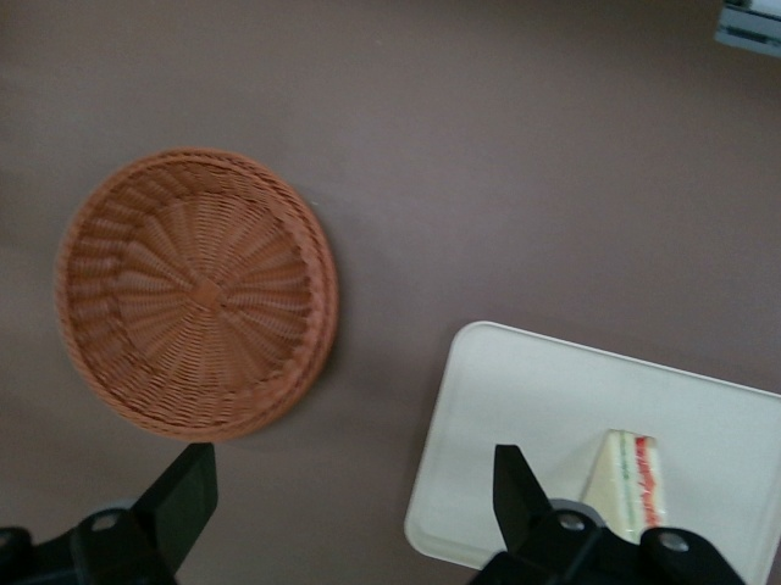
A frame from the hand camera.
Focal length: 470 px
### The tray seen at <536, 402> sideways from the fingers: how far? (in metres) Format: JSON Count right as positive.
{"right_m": 0.165}

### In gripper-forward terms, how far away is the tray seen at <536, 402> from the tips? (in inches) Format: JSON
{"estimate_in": 12.7}

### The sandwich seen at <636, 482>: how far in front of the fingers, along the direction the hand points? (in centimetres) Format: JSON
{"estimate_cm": 27.1}

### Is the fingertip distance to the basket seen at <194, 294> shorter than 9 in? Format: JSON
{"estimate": false}

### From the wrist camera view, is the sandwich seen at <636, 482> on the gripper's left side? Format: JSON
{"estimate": false}

